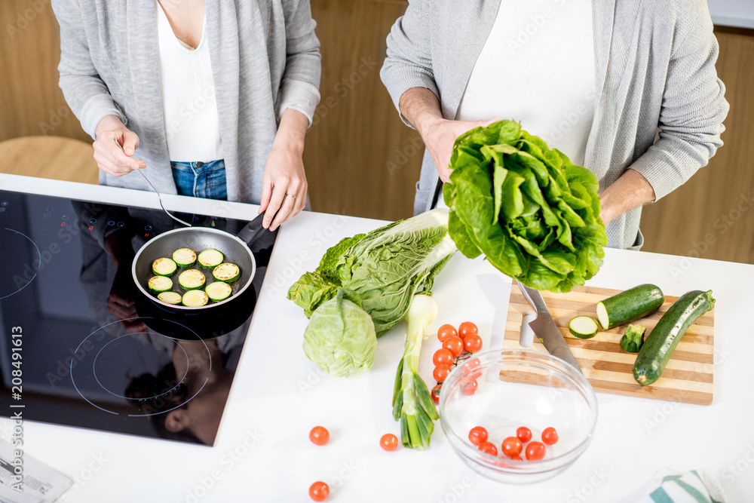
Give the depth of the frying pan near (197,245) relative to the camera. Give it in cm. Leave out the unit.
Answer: 149.7
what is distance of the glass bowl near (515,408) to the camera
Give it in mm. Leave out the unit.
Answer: 1288
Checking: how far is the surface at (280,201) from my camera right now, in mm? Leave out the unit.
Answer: 1516
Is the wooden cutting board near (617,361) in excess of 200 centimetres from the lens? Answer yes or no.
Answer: No
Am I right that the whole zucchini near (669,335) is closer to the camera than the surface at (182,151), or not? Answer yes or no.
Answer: Yes
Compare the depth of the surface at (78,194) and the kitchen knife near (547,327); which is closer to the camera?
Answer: kitchen knife near (547,327)
